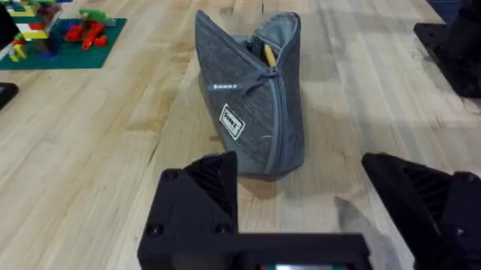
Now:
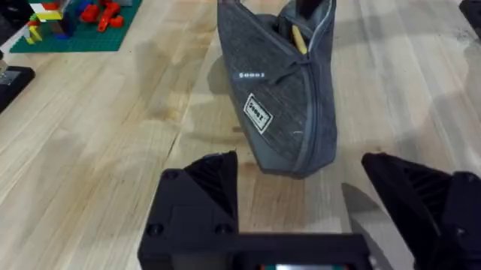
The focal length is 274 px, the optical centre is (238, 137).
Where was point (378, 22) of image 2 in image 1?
[343, 43]
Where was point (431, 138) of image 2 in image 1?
[389, 143]
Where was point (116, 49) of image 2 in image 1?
[100, 67]
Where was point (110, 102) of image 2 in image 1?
[92, 115]
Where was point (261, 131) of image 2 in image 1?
[235, 138]
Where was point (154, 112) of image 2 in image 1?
[135, 124]
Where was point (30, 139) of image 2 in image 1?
[12, 151]
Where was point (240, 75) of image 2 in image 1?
[215, 86]
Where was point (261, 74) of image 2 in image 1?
[234, 85]
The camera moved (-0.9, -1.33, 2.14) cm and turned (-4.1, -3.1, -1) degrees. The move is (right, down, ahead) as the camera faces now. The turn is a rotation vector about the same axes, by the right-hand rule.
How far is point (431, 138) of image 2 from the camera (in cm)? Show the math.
Match in image 1: (389, 143)
Lens distortion: small
With the camera's turn undone = (389, 143) rotated by (4.1, 3.1, 1) degrees = (409, 126)
Parallax in x = 409 - 431 = -22 px
Pixels from centre = 409 - 238 = 171 px
Depth = (focal length · move right - pixels from centre · move ahead) / parallax = (274 · (-0.9) - 171 · 2.14) / (-22) = (-246.6 - 365.94) / (-22) = -612.54 / (-22) = 27.8 cm
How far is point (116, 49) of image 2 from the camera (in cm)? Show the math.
Match in image 1: (100, 67)
Lens distortion: small
With the camera's turn undone = (100, 67) rotated by (4.1, 3.1, 1) degrees = (117, 45)
Parallax in y = 45 - 49 = -4 px, too small to triangulate
Depth ≈ 39.3 cm
